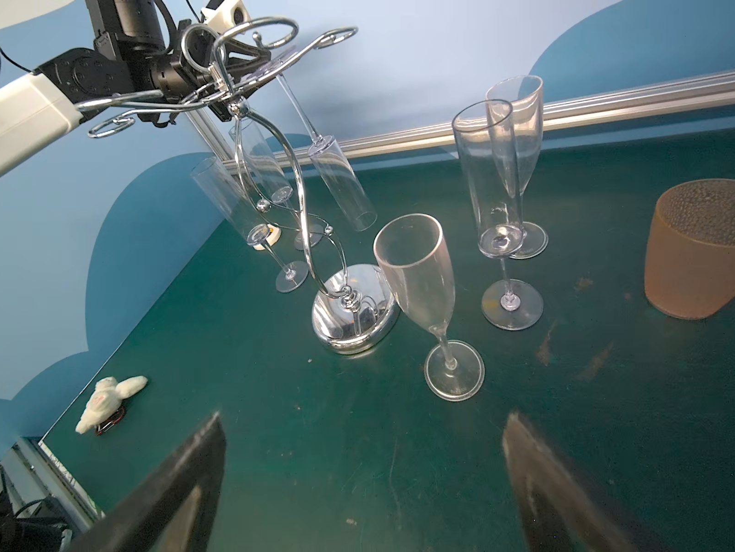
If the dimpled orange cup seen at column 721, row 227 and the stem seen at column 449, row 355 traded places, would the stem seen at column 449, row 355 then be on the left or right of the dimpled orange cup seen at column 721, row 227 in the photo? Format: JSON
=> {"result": "right"}
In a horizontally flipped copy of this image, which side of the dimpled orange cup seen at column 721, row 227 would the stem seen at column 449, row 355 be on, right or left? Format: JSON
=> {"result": "right"}
